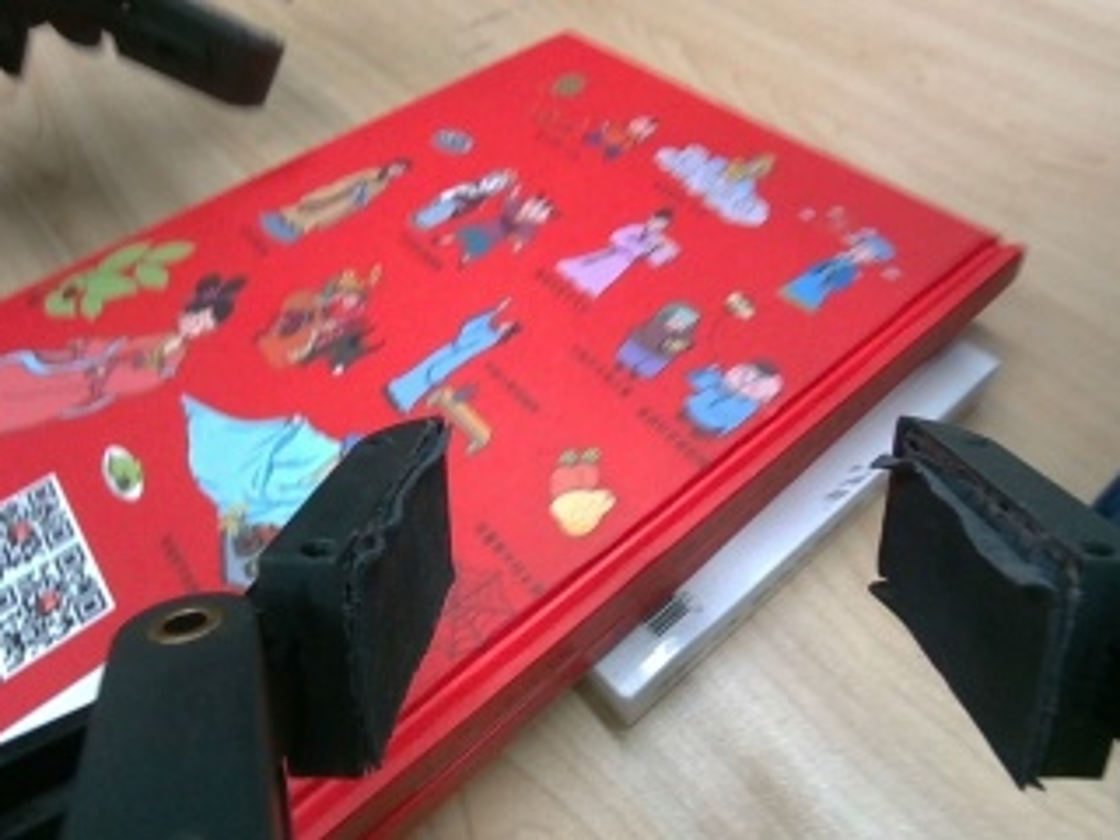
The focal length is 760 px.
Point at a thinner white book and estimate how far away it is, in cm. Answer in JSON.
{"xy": [810, 526], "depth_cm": 16.7}
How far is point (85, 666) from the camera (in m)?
0.139
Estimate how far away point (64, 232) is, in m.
0.267
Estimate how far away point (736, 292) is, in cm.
18.2
